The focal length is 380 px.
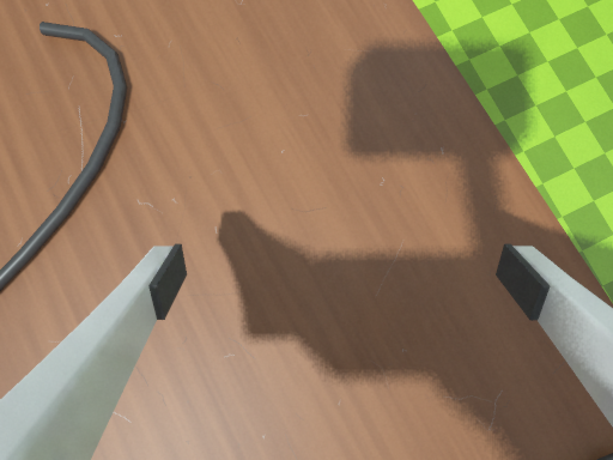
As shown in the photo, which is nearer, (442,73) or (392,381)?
(392,381)

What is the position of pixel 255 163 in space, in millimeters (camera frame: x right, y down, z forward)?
(-21, -28, 160)

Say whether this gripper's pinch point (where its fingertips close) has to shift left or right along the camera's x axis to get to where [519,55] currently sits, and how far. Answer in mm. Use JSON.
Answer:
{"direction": "right", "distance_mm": 85}

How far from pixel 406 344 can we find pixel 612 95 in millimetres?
144

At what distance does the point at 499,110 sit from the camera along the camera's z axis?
6.56 inches

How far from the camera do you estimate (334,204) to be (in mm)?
158

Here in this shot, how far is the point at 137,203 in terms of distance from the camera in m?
0.156

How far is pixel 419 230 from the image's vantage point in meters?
0.157

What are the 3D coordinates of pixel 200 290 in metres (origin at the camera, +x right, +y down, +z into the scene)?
(-0.042, 0.024, 0.151)

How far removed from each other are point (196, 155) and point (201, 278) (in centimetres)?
5.2

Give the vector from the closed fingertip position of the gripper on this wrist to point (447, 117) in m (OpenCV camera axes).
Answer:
(0.050, -0.058, 0.047)

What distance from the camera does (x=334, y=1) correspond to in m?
0.173

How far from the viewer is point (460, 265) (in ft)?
0.508

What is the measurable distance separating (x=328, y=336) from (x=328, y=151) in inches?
2.99

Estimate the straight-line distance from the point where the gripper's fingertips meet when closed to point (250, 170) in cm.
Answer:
6.4

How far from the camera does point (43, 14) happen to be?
6.64 inches

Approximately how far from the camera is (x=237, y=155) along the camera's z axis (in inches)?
6.31

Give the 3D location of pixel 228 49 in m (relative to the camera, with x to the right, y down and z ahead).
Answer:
(-0.035, -0.080, 0.168)

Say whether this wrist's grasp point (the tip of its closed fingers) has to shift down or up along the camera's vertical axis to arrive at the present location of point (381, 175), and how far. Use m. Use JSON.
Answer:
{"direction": "up", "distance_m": 0.032}

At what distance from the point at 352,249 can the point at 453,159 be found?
5.8 cm

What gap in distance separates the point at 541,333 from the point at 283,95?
0.145 m

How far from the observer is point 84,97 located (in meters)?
0.163

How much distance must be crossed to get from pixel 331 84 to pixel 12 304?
158mm

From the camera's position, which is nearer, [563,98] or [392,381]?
[392,381]
